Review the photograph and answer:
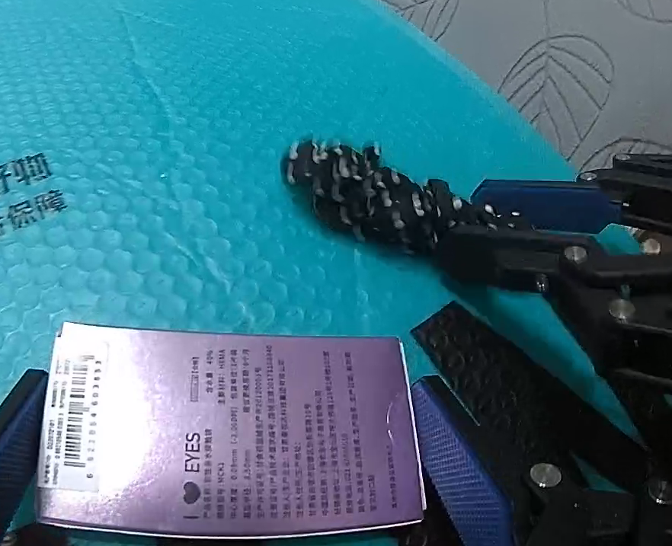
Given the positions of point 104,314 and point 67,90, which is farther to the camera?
point 67,90

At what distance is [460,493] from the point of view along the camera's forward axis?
0.09 m

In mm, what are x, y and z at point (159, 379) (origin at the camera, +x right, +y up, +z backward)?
(-39, -25, -100)

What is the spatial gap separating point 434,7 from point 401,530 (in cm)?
35.8

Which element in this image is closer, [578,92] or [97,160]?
[97,160]

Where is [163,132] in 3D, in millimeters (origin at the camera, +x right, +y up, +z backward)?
(-65, 54, -165)

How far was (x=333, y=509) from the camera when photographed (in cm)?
9.7

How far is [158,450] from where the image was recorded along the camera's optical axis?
3.61 inches

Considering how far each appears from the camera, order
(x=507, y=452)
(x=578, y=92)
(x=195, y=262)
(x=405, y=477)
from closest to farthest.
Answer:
(x=507, y=452)
(x=405, y=477)
(x=195, y=262)
(x=578, y=92)

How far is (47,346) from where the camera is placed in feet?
0.36

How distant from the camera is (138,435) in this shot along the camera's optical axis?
0.301ft

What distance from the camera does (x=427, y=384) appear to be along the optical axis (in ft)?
0.37

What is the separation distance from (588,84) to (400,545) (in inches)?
11.58

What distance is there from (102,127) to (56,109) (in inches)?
0.99

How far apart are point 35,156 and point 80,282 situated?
61mm

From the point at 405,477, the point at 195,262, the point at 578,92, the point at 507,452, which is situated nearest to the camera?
the point at 507,452

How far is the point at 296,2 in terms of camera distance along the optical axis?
0.807 feet

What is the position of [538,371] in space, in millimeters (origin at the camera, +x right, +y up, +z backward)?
(73, -35, -153)

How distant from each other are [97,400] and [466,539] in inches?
3.38

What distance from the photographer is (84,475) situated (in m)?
0.08

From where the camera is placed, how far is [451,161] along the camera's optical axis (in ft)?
0.65

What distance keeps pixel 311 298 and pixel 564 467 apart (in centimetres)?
10.5
